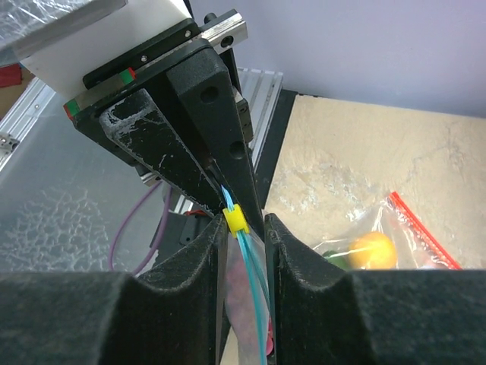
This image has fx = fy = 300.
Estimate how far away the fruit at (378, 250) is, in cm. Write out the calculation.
True size ~ 6.1 cm
Edge pixels: (349, 250), (396, 250)
Apparent size = 396 - 349 = 47 px
Distance = focal length * true size / apparent size = 300 * 6.1 / 47 = 38.9 cm
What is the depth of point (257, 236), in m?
0.163
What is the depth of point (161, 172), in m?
0.131
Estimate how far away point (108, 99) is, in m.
0.109
